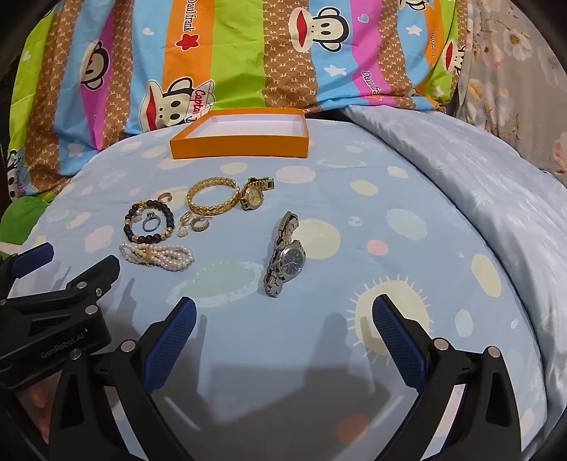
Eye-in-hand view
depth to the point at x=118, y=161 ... 12 inches
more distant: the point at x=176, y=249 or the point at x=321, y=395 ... The point at x=176, y=249
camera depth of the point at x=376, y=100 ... 20 inches
